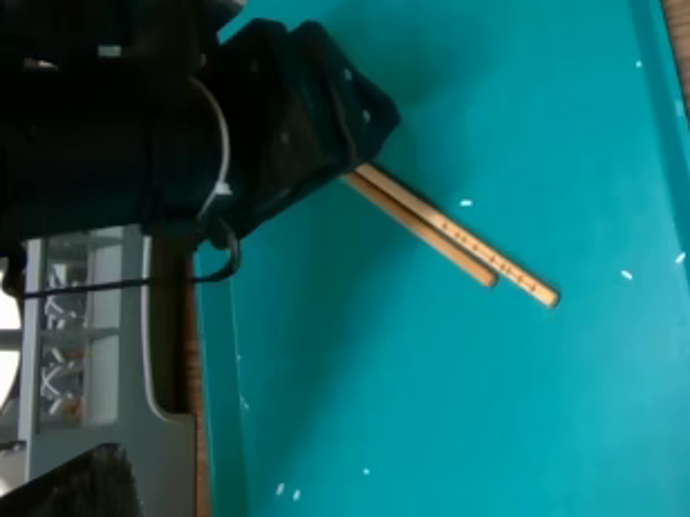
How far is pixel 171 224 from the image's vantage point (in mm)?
309

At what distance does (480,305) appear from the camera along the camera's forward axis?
1.215 feet

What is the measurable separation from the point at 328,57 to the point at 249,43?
0.03 m

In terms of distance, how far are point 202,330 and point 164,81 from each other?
0.22 metres

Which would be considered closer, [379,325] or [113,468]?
[113,468]

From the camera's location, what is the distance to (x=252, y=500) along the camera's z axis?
17.59 inches

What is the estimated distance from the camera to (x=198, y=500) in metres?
0.48

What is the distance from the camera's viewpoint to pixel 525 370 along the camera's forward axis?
35.3 centimetres

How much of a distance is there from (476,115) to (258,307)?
0.18m

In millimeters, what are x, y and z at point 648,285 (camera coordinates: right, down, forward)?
(140, 13, 320)

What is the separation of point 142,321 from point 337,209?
0.14 m

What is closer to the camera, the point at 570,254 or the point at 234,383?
the point at 570,254

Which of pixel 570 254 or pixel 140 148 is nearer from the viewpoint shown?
pixel 140 148

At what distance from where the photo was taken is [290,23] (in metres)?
0.47

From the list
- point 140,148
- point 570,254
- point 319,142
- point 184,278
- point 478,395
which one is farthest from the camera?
point 184,278

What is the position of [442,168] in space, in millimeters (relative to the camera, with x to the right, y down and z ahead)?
(53, -49, 391)

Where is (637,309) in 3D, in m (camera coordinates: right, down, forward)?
(0.136, 0.025, 0.322)

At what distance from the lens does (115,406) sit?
44.2 cm

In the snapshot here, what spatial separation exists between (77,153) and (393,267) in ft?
0.65

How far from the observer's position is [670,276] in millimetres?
314

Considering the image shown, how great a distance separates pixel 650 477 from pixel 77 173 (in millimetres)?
261

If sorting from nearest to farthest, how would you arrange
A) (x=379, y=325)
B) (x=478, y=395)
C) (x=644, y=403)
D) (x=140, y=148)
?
1. (x=140, y=148)
2. (x=644, y=403)
3. (x=478, y=395)
4. (x=379, y=325)

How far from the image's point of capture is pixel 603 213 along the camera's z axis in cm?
33.6
